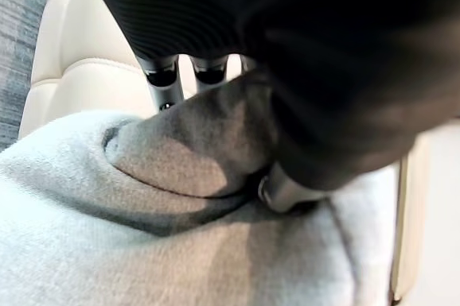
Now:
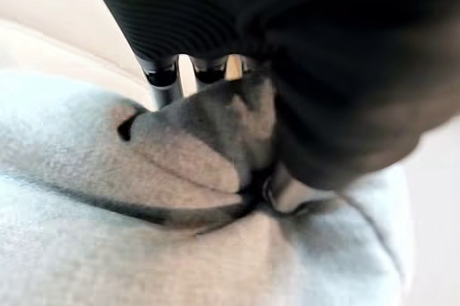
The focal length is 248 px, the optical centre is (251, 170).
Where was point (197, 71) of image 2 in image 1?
on the gripper
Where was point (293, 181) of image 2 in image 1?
moved
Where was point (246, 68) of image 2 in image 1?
on the gripper
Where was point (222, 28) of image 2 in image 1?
on the gripper
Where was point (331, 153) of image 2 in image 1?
on the gripper
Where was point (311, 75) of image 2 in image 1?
on the gripper
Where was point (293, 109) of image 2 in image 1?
on the gripper
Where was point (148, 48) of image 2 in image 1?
on the gripper
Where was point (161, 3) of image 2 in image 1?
on the gripper
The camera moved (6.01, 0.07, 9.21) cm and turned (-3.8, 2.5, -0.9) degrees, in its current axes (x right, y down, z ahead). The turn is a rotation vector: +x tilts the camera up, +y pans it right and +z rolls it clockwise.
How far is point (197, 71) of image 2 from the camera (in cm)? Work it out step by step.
In image 1: it moves with the camera, so can't triangulate
Depth ≈ 10.7 cm
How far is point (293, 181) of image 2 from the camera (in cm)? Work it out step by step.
In image 1: it moved, so can't triangulate
Depth ≈ 9.5 cm
